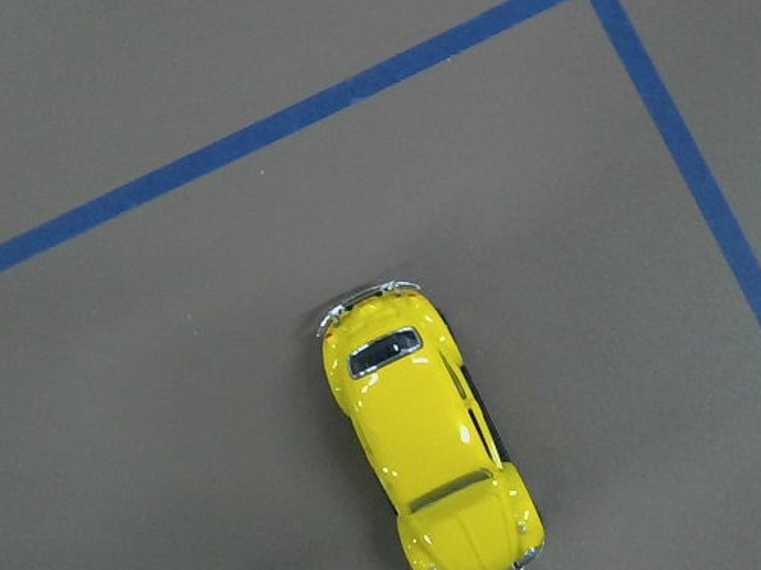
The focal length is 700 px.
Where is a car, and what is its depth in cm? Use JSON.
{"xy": [468, 521], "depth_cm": 21.2}
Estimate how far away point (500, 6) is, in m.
0.25
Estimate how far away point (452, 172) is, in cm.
25.0
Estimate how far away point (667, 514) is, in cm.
24.5
